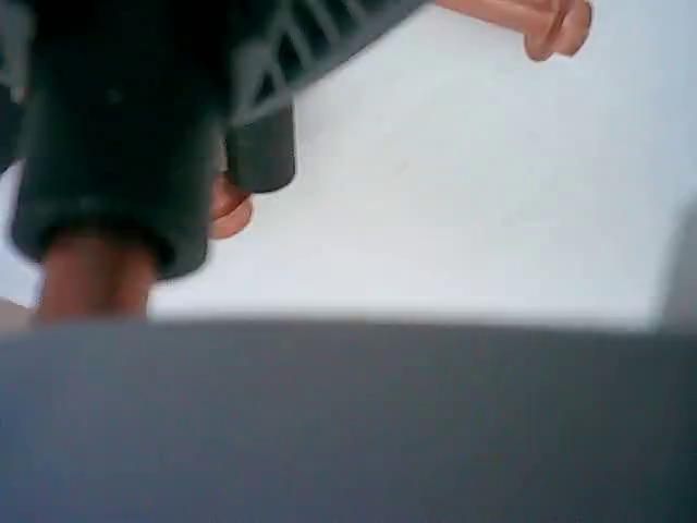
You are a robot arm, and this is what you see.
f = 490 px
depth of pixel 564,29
10.6 cm.
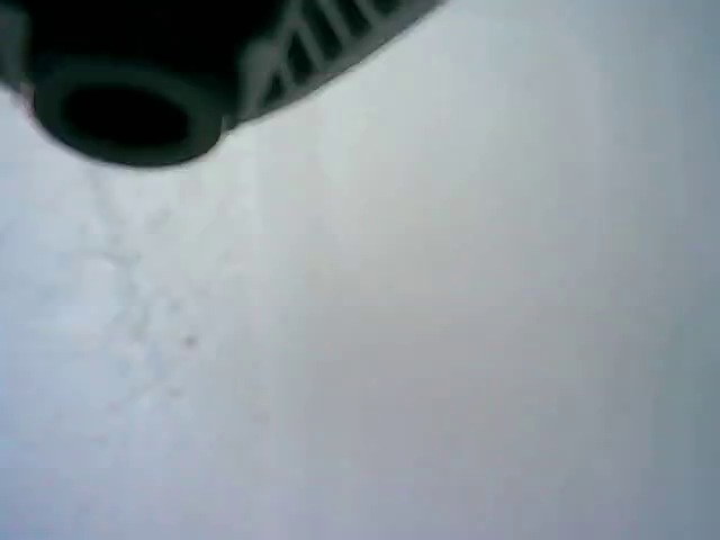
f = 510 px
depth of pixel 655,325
23.4 cm.
